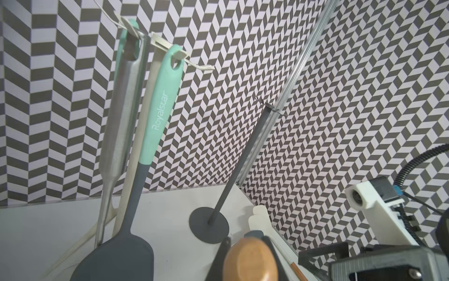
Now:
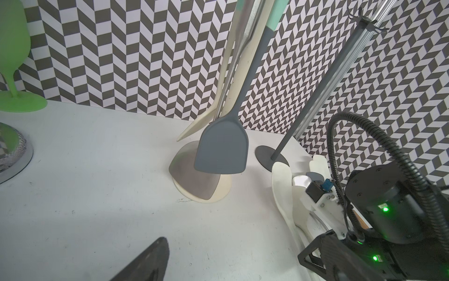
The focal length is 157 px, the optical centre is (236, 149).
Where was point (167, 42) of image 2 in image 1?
[55, 121]
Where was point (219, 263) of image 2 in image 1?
out of view
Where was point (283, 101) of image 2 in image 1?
[218, 155]
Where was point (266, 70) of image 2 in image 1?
[196, 132]
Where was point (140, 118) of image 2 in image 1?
[10, 216]
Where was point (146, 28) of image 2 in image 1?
[16, 110]
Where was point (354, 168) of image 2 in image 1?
[288, 212]
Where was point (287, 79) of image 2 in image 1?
[218, 136]
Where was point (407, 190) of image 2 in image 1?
moved
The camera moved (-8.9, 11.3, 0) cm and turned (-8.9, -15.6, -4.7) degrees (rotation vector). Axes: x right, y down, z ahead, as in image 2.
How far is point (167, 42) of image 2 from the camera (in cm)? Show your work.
In image 1: (55, 121)
Lens distortion: small, but non-square pixels can throw off triangulation
Depth ~ 38.7 cm
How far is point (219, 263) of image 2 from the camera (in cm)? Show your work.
In image 1: out of view, so can't triangulate
Depth ~ 26.4 cm
